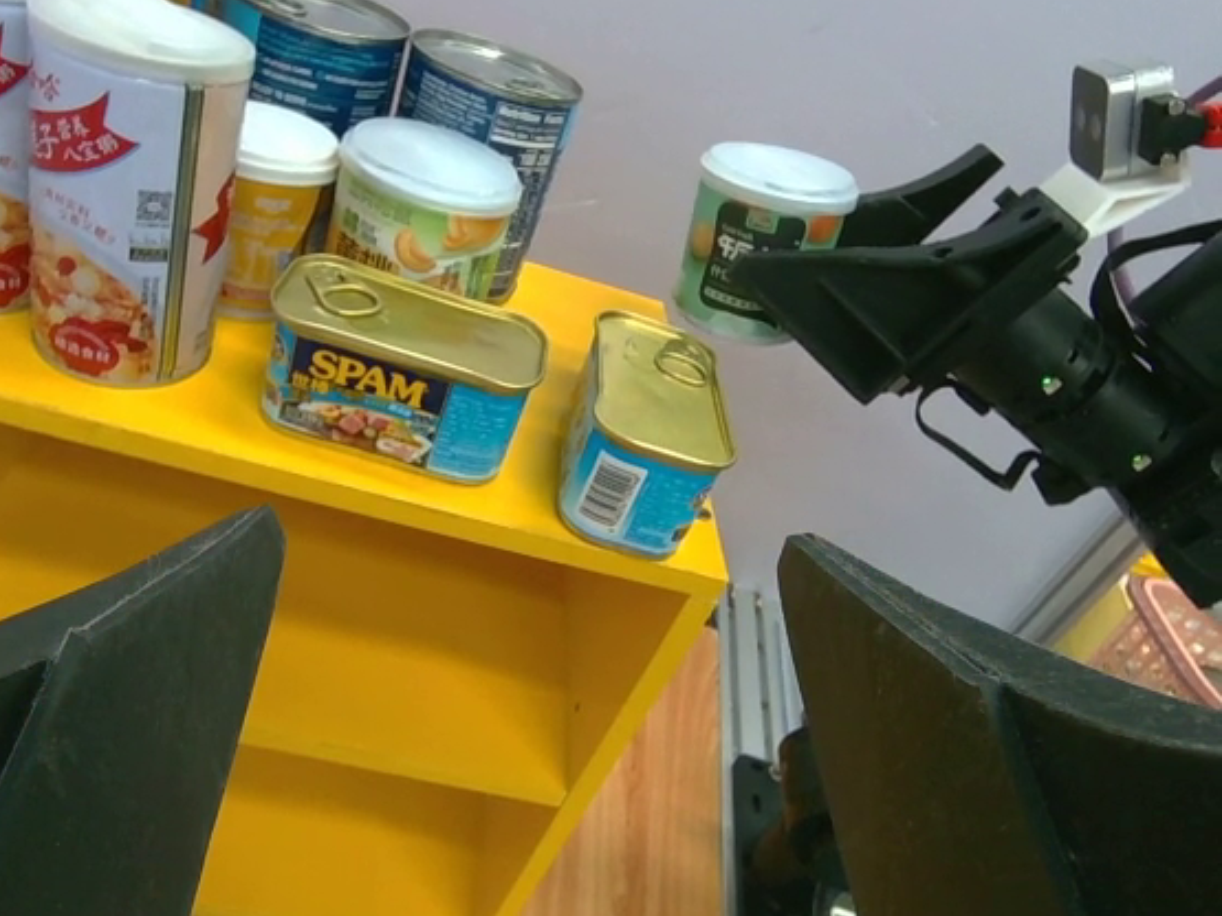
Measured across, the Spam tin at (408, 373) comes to 0.089 meters.
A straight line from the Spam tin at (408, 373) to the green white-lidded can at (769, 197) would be 0.164 meters long.
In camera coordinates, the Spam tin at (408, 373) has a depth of 0.300 meters.
